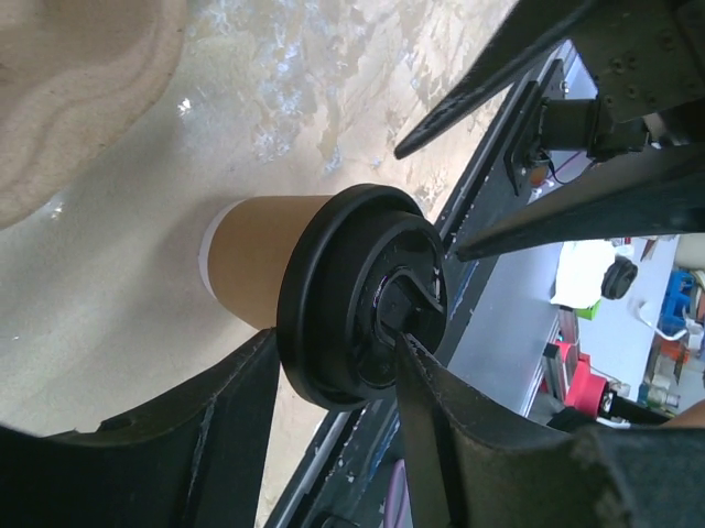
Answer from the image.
Tell me which of pixel (564, 338) and pixel (30, 265) is more distant from the lens.
pixel (564, 338)
I'd like the distance from the camera to pixel (648, 421). Measure in m. Number only.
1.014
I'm trying to figure out how much farther back pixel (380, 502) is than pixel (252, 219). Any idea? Measure in m. Number only.
0.227
Is pixel (475, 406) set back farther from the camera than pixel (529, 393)? Reply YES or NO.
NO
